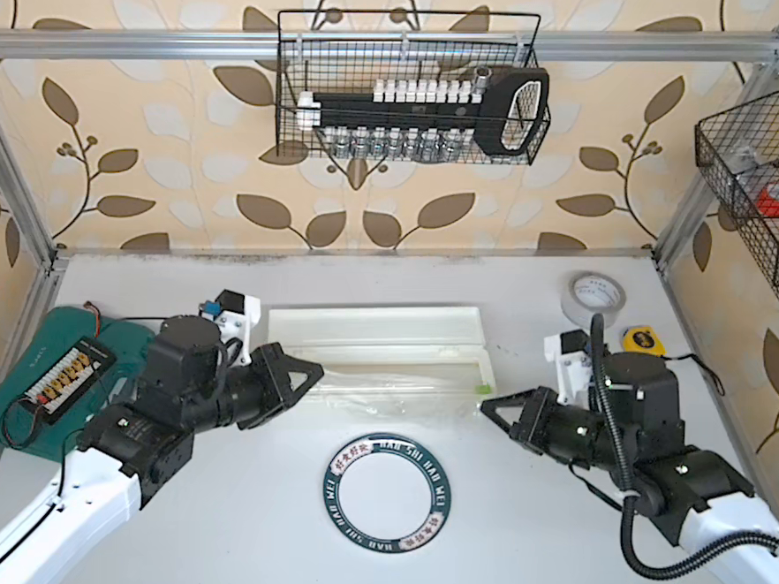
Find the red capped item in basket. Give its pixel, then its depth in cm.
(775, 199), 82.1 cm
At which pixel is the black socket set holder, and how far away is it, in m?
(501, 113), 0.858 m
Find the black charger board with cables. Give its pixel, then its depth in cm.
(56, 390), 96.2 cm
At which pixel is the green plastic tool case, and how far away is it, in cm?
(4, 418), 93.7 cm
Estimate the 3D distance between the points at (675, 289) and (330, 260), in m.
0.655
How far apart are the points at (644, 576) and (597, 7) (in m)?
0.754
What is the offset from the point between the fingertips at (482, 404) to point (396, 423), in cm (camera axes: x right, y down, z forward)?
-10.4, 2.6, 1.5
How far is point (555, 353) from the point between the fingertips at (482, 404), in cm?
11.0
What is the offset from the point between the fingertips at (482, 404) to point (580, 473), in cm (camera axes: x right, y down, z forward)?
7.4, 5.8, -11.3
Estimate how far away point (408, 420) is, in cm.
82.0
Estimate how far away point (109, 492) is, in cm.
52.0
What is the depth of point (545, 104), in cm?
85.3
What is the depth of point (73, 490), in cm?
51.4
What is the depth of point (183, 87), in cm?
100.3
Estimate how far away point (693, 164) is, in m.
0.910
